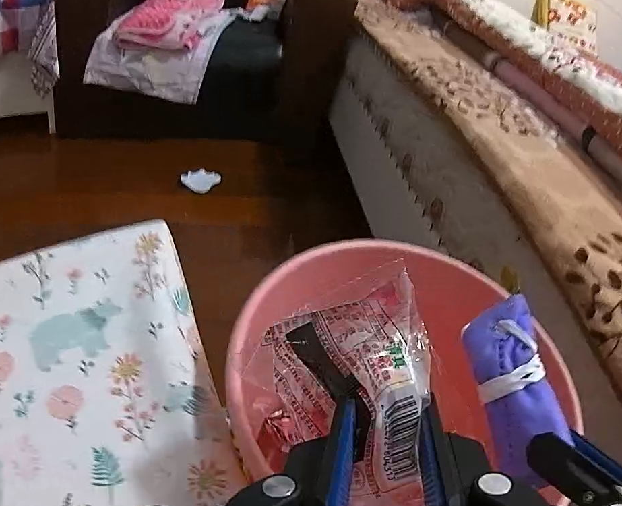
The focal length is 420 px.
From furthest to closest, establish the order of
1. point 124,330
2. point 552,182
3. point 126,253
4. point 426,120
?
point 426,120 → point 552,182 → point 126,253 → point 124,330

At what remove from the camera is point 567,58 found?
29.43 inches

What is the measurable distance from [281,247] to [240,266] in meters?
0.12

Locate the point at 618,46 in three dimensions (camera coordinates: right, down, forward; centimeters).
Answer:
(173.5, -133.4, 176.7)

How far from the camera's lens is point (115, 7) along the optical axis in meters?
1.01

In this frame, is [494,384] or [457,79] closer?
[494,384]

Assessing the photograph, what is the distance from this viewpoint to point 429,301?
1.034ft

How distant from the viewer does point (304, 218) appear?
1151 mm

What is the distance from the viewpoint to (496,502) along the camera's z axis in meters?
0.06

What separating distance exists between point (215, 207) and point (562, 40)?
1757 millimetres

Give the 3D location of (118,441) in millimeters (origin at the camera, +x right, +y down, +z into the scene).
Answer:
(-112, 98, 196)

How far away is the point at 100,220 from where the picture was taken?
1.01 metres

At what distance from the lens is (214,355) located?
0.82 metres

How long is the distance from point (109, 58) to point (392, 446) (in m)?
1.28

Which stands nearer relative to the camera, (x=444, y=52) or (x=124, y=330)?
(x=124, y=330)

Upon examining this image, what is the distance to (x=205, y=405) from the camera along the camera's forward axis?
8.51 inches

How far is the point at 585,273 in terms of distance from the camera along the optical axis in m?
0.40

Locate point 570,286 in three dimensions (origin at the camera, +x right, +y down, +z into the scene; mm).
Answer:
(292, 32, 405)

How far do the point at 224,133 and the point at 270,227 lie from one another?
43.1 centimetres

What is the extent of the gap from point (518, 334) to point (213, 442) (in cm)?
16.8

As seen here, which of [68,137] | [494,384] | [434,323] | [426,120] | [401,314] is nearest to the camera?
[401,314]

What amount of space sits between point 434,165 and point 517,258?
0.28 meters

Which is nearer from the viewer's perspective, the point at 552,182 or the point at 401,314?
the point at 401,314
